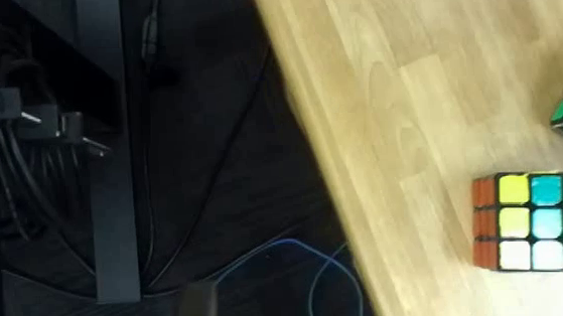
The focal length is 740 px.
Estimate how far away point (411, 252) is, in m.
0.47
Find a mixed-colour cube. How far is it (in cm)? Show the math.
Position in the image: (536, 208)
Opposite edges: (534, 173), (536, 270)
Apparent size = √((536 − 534)² + (270 − 173)²) = 97 px
Actual size ≈ 5.3 cm
Distance from the camera = focal length × actual size / apparent size = 740 × 5.3 / 97 = 40.4 cm
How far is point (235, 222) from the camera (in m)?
1.23
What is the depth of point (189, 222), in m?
1.23
